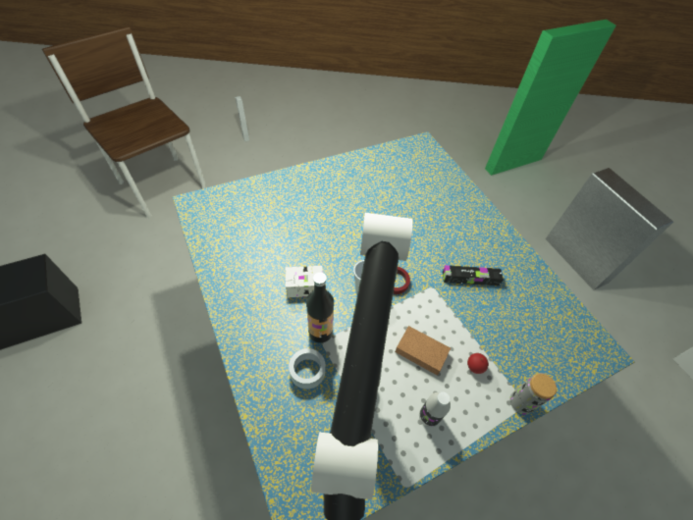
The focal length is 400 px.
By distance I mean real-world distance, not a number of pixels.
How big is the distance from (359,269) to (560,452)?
1351 millimetres

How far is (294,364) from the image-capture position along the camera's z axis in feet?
3.727

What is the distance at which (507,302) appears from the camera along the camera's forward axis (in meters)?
1.321

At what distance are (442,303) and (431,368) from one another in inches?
9.70

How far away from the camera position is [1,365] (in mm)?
1902

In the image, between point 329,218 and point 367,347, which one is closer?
point 367,347

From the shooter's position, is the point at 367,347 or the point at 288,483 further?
the point at 288,483

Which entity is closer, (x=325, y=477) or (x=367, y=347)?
(x=325, y=477)

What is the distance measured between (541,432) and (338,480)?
1656 mm

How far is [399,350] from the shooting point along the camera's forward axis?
117.3cm

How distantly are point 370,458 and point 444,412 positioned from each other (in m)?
0.494

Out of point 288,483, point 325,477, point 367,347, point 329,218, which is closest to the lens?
point 325,477

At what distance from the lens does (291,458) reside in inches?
39.92

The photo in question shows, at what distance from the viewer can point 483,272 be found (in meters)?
1.342

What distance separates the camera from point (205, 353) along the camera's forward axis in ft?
6.479

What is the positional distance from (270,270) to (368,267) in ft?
2.425

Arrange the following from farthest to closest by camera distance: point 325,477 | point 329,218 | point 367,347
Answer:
1. point 329,218
2. point 367,347
3. point 325,477

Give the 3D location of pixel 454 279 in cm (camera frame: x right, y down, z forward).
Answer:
(37.1, 6.6, 133.9)

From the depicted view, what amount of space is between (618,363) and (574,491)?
83.4 centimetres

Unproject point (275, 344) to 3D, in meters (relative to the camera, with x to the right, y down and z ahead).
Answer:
(-0.214, 0.257, 1.198)

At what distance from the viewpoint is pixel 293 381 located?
1.125 m

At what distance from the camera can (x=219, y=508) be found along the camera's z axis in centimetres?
159.0

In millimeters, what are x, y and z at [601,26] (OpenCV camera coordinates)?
(1432, -1309, 2198)
